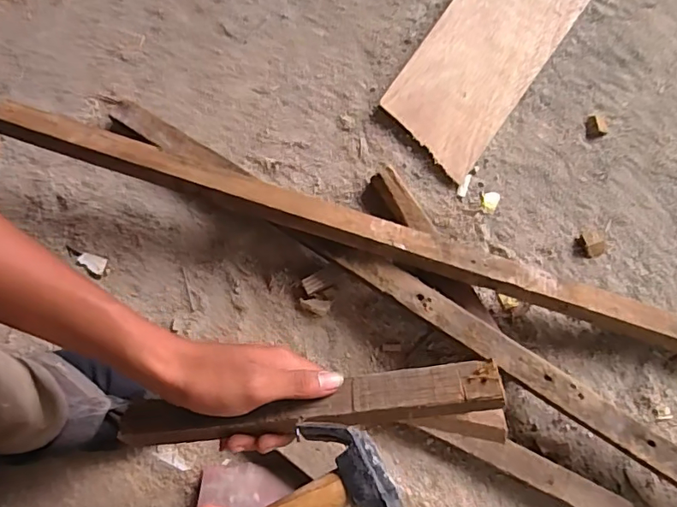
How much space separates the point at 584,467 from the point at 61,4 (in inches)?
31.92

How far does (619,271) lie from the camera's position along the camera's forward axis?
564 millimetres

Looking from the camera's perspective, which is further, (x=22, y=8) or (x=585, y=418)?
(x=22, y=8)

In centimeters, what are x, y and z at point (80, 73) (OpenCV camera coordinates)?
(-31.1, -21.3, 62.3)

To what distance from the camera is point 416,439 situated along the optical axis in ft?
1.68

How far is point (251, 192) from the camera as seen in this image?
0.51 m

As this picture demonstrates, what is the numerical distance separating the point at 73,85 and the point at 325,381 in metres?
0.51

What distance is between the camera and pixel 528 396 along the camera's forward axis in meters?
0.52

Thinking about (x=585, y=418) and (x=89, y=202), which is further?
(x=89, y=202)

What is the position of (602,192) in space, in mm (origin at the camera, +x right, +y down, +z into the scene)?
(299, -65, 595)

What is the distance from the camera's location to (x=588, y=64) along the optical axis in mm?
640

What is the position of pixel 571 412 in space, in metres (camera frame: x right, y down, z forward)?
(0.219, 0.152, 0.472)

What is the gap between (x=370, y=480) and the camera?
0.29 m

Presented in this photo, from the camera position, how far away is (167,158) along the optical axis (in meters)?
0.51

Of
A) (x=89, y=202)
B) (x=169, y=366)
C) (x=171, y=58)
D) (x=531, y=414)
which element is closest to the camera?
(x=169, y=366)

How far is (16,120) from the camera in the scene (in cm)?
51.3

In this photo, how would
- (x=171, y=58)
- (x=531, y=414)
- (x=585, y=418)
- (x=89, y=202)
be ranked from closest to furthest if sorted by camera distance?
(x=585, y=418), (x=531, y=414), (x=89, y=202), (x=171, y=58)

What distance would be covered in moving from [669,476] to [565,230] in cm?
26.5

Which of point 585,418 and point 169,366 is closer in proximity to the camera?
point 169,366

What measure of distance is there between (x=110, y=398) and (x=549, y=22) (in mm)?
647

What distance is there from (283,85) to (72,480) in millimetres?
492

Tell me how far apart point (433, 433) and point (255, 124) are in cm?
39.9

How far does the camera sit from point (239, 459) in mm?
482
